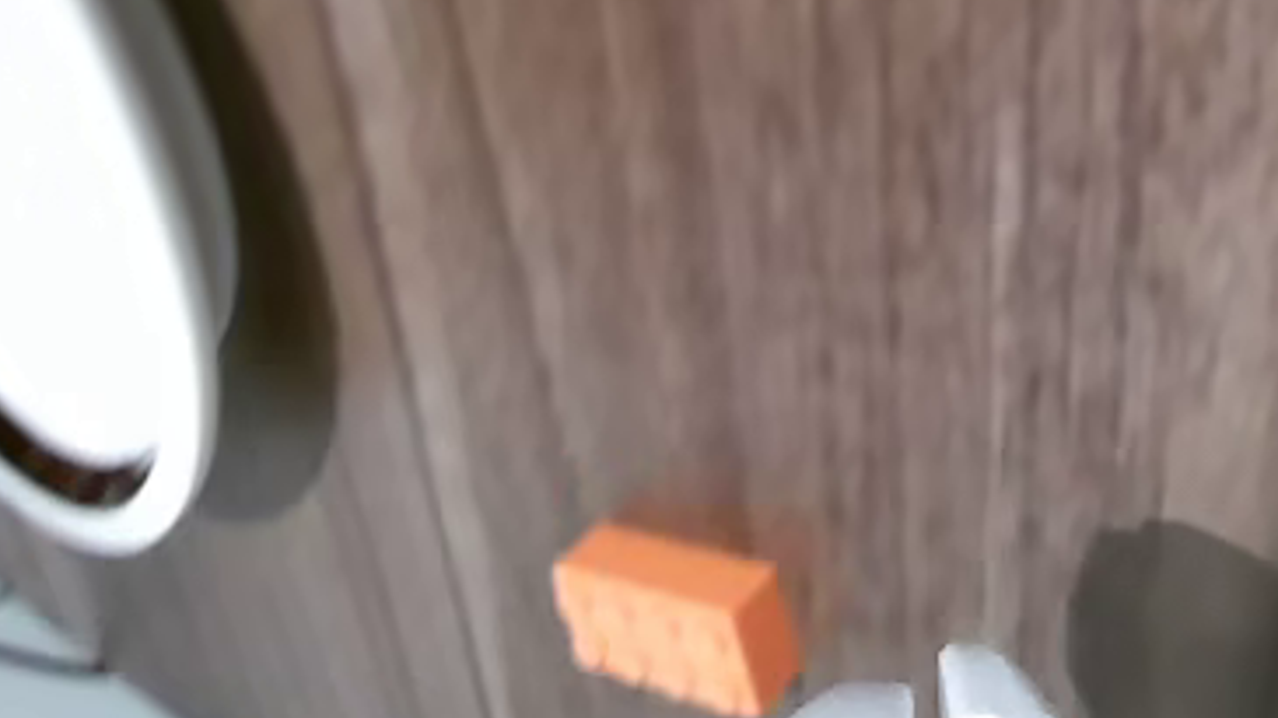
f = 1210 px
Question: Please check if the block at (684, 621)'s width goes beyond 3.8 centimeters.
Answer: No.

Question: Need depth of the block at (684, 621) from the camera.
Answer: 17.0 centimeters.

